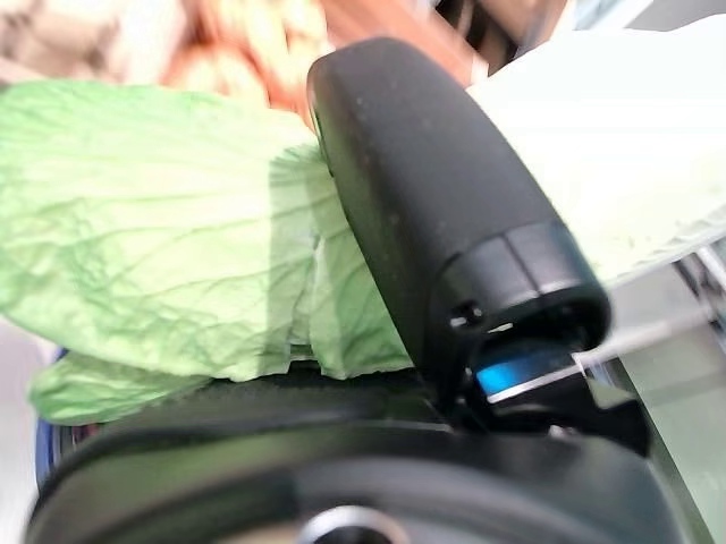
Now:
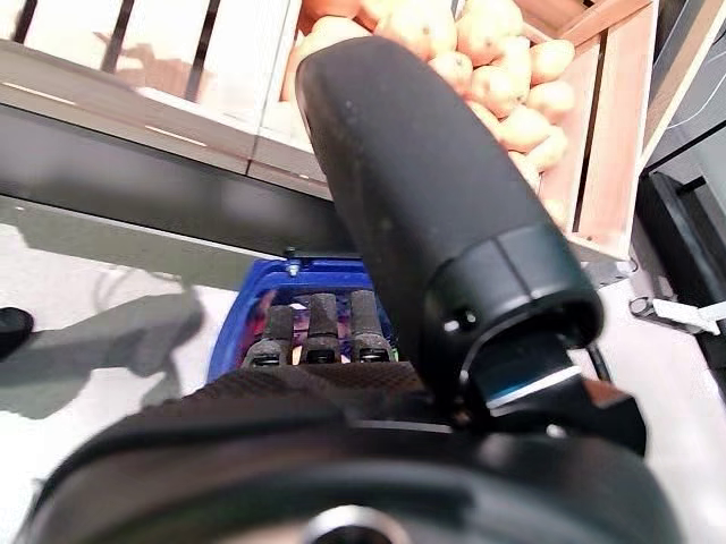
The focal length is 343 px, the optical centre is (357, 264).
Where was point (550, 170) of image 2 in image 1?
hidden
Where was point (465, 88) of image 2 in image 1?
hidden
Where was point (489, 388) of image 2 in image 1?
on the gripper
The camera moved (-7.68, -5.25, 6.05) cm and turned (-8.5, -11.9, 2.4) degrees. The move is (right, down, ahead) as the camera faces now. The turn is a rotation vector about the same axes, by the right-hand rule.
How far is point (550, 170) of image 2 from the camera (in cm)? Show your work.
In image 1: hidden, so can't triangulate
Estimated depth ≈ 46.0 cm
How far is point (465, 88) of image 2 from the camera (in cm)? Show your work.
In image 1: hidden, so can't triangulate
Estimated depth ≈ 38.8 cm
